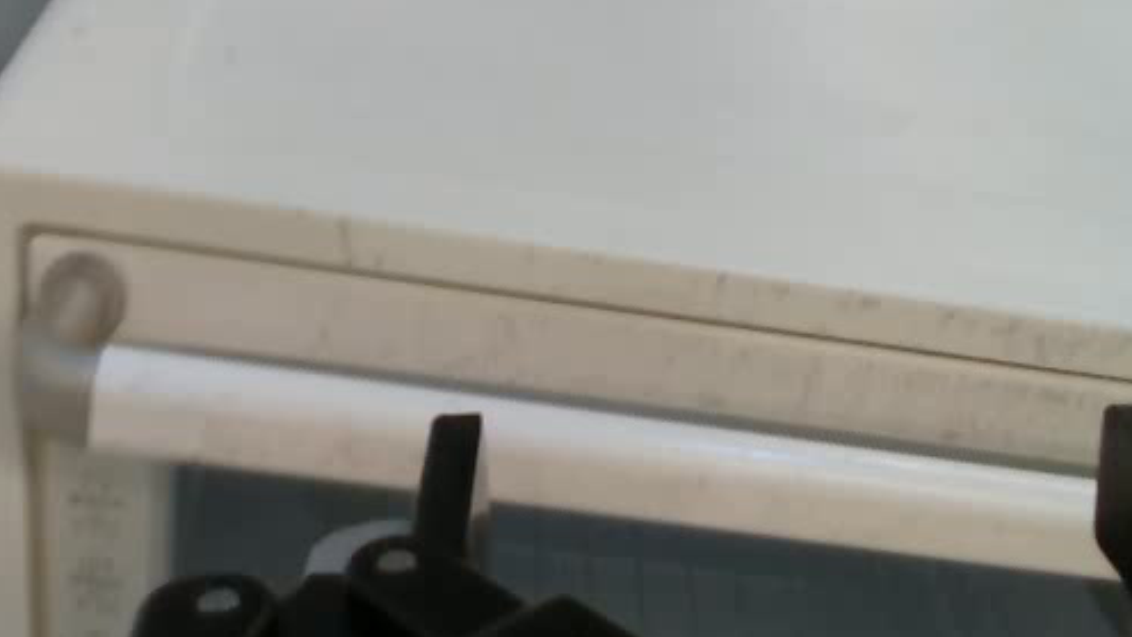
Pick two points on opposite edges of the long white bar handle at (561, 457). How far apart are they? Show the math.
True size ≈ 27.1 cm
Endpoints: (22, 337), (1096, 577)
Size in pixels = √((1096 − 22)² + (577 − 337)²) = 1100 px
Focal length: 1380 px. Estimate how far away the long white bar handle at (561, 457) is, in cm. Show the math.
Distance from the camera = focal length × true size ÷ size in pixels = 1380 × 27.1 ÷ 1100 = 34.0 cm
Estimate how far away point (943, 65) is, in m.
0.505
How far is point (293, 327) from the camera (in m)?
0.367
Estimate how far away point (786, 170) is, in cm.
41.8
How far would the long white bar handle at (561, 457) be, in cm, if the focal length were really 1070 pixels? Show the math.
Distance from the camera = focal length × true size ÷ size in pixels = 1070 × 27.1 ÷ 1100 = 26.4 cm
